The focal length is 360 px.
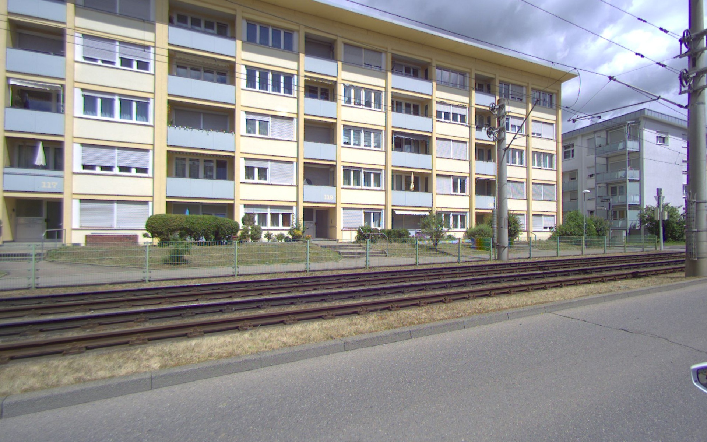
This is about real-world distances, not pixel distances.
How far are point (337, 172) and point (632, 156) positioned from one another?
121ft

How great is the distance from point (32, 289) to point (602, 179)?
163ft

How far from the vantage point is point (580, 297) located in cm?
707

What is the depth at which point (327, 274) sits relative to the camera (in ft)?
38.8

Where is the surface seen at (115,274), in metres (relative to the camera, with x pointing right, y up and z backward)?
(-7.41, -1.49, -11.16)

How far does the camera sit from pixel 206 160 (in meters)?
21.4

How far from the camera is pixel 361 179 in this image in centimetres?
2444

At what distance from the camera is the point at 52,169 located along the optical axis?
17.2 m

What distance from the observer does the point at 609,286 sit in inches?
340

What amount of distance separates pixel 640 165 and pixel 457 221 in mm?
26989

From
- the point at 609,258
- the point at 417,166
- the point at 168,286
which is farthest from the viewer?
the point at 417,166

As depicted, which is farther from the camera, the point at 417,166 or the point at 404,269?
the point at 417,166

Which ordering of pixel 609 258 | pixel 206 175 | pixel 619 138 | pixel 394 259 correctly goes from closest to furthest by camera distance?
pixel 394 259 < pixel 609 258 < pixel 206 175 < pixel 619 138

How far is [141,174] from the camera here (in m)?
18.9

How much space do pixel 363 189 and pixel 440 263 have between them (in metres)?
11.3

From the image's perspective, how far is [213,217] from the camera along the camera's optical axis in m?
18.2

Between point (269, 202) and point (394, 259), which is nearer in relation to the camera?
point (394, 259)

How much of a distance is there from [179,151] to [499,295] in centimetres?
1884

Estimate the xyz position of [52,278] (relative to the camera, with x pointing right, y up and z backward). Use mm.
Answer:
(-8001, -1379, -9563)

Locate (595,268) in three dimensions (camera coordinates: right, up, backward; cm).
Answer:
(947, -171, -1435)

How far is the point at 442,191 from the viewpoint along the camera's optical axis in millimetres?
27160

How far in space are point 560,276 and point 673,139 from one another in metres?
44.5

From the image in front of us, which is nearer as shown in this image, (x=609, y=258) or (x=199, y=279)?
(x=199, y=279)
